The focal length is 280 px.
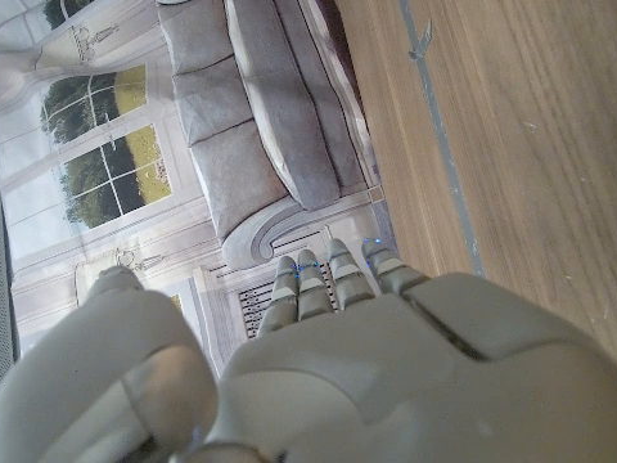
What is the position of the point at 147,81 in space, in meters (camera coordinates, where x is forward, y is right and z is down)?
(0.617, -0.366, -0.310)

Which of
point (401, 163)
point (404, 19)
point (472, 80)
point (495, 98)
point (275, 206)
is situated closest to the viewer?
point (495, 98)

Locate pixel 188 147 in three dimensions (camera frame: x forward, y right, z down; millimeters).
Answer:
(568, -250, -159)

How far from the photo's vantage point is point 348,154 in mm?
567

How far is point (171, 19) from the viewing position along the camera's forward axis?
2.139ft

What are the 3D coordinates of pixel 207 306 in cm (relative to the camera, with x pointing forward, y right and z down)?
(53.4, -20.1, 13.6)

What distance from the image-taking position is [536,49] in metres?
0.17

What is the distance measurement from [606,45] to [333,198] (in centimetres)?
42.2

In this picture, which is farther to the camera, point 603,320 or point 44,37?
point 44,37

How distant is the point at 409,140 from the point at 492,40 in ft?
0.59

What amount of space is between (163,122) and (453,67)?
21.10 inches

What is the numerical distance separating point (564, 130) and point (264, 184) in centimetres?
45.2

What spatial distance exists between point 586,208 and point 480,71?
0.11 metres

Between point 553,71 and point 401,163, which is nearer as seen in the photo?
point 553,71

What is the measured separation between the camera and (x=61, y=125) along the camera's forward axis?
0.59 m

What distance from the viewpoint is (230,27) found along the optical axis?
64.6cm

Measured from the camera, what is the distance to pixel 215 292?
1.770ft

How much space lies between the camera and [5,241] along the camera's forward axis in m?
1.11

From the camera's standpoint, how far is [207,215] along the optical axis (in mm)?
561

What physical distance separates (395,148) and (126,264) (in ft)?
1.82

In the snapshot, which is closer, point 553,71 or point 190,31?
point 553,71

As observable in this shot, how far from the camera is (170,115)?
1.887ft

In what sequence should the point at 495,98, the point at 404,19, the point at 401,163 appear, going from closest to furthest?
the point at 495,98 → the point at 404,19 → the point at 401,163
